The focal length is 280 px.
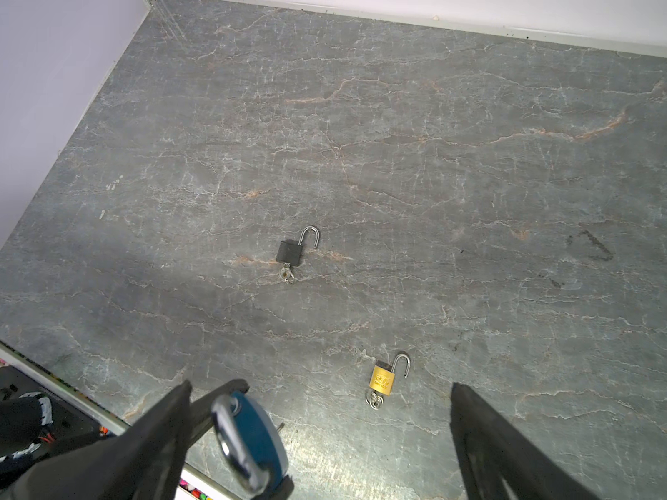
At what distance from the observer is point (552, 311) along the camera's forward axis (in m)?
0.347

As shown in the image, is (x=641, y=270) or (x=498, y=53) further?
(x=498, y=53)

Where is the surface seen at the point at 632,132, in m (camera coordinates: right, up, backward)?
(0.400, 0.148, -0.390)

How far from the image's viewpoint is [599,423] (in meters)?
0.315

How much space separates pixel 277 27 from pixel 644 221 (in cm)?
63.4

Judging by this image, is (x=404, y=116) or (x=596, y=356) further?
(x=404, y=116)

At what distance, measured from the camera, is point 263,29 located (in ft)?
1.733

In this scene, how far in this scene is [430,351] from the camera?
13.81 inches

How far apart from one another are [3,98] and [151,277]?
0.401 m

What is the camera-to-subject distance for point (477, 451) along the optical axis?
0.262 ft

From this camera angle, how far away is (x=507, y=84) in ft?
1.412

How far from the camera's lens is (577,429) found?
316 millimetres

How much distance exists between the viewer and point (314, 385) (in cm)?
35.6

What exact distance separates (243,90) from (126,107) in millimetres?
244

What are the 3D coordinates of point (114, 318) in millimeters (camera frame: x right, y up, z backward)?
(-332, -97, -411)

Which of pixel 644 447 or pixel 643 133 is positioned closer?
pixel 644 447

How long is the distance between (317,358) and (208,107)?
447 millimetres
